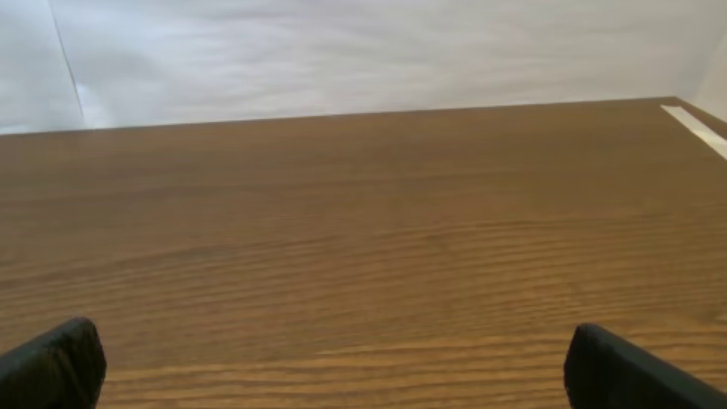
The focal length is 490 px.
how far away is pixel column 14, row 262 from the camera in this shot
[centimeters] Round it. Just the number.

38

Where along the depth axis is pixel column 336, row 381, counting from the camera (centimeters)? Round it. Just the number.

29

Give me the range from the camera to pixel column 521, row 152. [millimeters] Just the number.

549

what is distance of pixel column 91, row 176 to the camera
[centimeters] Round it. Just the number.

49

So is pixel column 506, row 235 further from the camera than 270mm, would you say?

Yes.

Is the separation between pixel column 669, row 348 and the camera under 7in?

No.

